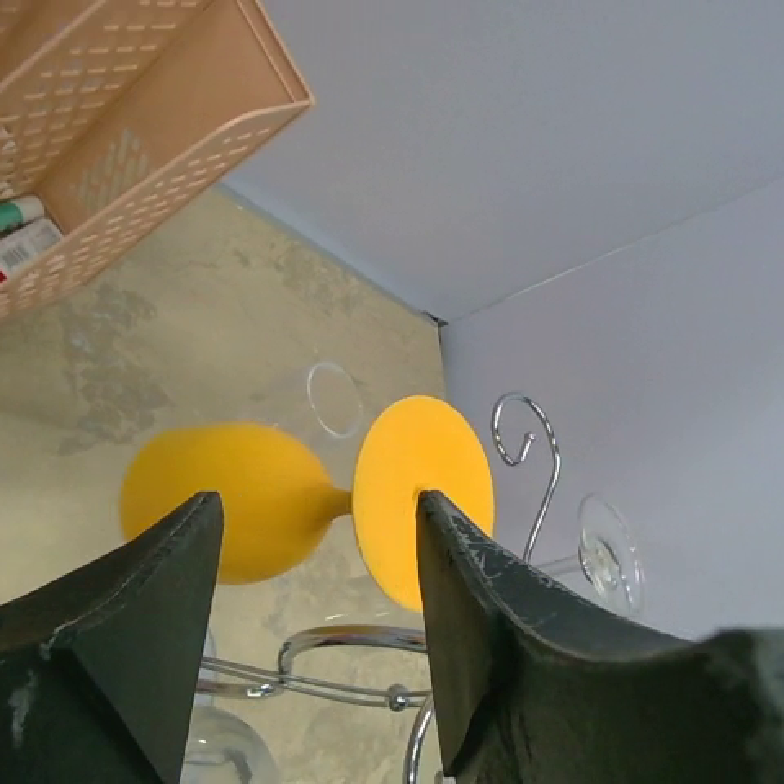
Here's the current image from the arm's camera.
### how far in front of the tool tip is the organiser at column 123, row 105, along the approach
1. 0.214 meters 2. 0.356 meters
2

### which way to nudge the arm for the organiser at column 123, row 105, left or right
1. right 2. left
2

